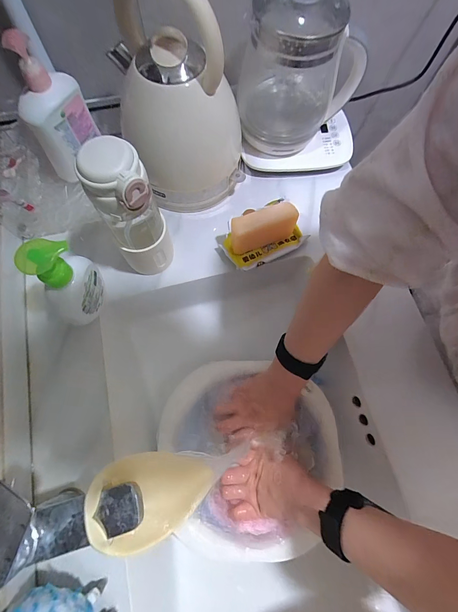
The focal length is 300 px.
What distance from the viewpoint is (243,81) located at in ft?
1.895

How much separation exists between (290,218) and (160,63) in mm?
255

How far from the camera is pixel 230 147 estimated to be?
19.59 inches

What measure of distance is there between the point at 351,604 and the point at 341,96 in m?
0.768

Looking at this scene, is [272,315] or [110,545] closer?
[110,545]

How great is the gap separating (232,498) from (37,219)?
0.527 meters

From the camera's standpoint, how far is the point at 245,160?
1.758ft

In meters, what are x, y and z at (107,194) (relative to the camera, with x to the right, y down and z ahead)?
(-0.125, -0.115, 0.311)

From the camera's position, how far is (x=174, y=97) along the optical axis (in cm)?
38.5

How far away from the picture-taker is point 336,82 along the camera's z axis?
0.475 m

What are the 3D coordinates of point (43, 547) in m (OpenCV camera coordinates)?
(-0.170, 0.221, 0.275)

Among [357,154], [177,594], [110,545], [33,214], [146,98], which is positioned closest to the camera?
[110,545]

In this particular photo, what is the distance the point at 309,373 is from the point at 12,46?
53.8 cm

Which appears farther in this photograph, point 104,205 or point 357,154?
point 357,154

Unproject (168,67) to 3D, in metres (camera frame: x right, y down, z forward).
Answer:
(-0.074, -0.290, 0.366)

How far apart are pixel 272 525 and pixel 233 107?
60.9 centimetres

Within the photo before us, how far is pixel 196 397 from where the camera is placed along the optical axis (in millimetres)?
480

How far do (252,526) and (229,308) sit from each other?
0.330 m

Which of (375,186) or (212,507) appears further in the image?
(212,507)

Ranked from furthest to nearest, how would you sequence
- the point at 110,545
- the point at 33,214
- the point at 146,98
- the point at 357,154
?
the point at 357,154
the point at 33,214
the point at 146,98
the point at 110,545

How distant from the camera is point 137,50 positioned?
388 millimetres

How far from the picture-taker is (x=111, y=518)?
0.922 ft

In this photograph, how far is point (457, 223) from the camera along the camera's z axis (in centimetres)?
21.7
